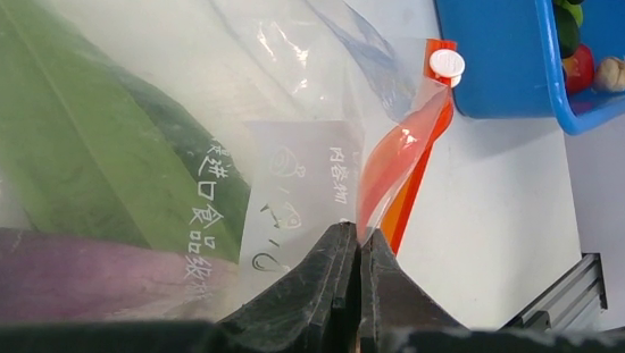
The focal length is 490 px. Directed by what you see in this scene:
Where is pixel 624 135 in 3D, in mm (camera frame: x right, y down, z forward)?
(462, -61, 677)

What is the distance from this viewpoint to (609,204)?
0.708m

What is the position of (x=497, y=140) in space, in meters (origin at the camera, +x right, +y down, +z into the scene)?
(0.218, -0.043, 0.559)

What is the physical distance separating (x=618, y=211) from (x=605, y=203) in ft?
0.074

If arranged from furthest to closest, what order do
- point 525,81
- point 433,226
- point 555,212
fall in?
point 555,212 > point 433,226 > point 525,81

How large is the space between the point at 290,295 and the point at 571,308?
69.8 centimetres

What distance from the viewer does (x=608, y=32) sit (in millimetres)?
598

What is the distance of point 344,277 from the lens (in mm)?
107

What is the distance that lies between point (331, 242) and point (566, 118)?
350 millimetres

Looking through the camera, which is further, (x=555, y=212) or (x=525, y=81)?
(x=555, y=212)

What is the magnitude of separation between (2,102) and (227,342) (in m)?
0.270

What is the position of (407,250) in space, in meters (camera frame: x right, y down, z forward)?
(0.087, 0.067, 0.442)

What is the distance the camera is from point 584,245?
0.748 m

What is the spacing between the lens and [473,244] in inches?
20.21

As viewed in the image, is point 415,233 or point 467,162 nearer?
point 415,233

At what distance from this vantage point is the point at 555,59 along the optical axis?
39.4 centimetres

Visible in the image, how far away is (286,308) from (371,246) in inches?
1.67

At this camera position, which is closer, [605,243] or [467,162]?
[467,162]

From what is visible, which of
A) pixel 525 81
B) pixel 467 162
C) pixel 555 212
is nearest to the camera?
pixel 525 81

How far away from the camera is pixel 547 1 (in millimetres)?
388

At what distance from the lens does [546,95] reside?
408 mm

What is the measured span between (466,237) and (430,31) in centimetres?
21.8

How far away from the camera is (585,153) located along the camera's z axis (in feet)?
2.354
